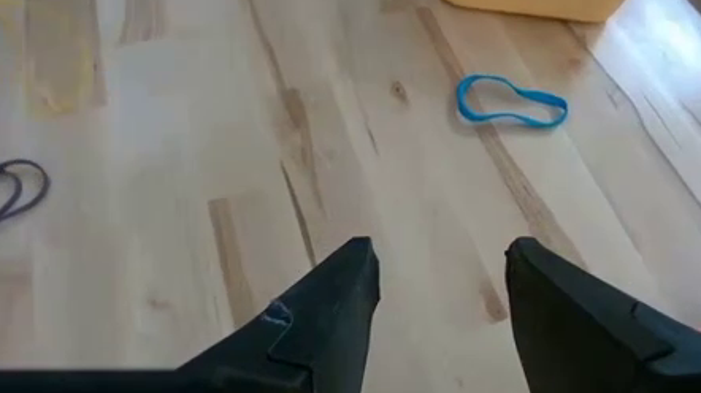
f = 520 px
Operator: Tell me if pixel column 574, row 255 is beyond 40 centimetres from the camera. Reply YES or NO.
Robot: NO.
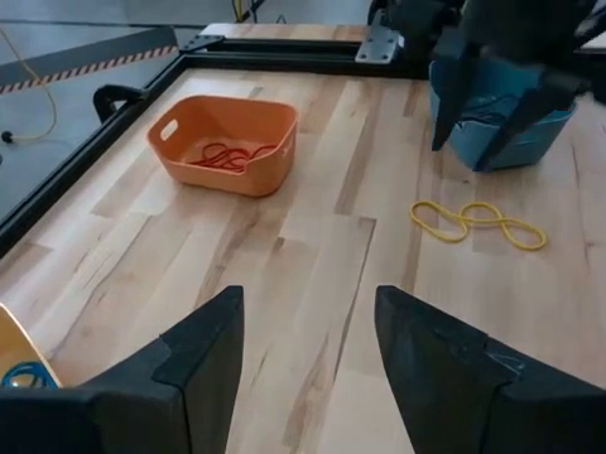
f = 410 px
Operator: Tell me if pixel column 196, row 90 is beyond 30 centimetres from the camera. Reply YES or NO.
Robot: YES.
